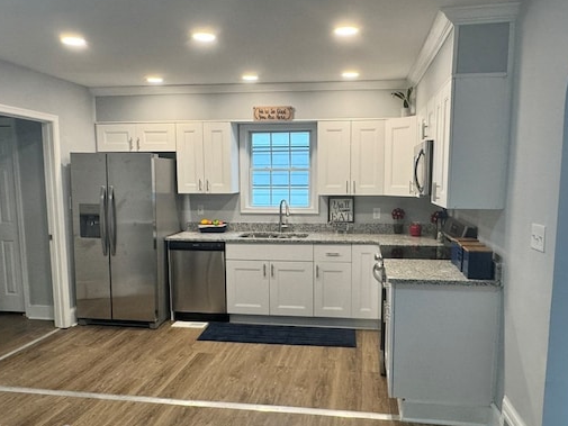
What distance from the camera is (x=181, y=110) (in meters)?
4.93

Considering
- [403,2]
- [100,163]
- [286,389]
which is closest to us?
[403,2]

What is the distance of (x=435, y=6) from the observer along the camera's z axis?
2.46m

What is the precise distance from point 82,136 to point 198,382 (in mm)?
3036

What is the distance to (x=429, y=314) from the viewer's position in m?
2.61

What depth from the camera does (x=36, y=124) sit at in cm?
450

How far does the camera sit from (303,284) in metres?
4.36

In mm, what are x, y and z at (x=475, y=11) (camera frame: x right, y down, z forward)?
(1074, -1126, 2466)

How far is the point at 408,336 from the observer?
263 centimetres

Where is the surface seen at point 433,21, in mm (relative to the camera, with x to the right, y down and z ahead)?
(928, -1181, 2724)

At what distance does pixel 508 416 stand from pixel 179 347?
8.93 ft

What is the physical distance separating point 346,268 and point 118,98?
3.18 meters

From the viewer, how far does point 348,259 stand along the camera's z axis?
4.27m

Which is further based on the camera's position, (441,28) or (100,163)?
(100,163)

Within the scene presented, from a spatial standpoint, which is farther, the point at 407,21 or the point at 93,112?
the point at 93,112

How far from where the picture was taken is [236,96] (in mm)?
4829

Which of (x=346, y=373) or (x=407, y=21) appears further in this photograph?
(x=346, y=373)

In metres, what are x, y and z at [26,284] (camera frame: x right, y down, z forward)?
(-2.82, 0.79, 4.76)

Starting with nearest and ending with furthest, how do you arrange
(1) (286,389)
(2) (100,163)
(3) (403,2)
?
(3) (403,2) → (1) (286,389) → (2) (100,163)

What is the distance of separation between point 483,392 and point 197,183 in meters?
3.42

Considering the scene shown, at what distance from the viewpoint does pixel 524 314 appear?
7.19ft

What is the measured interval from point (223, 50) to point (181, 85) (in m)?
1.59

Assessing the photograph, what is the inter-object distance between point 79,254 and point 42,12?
252cm
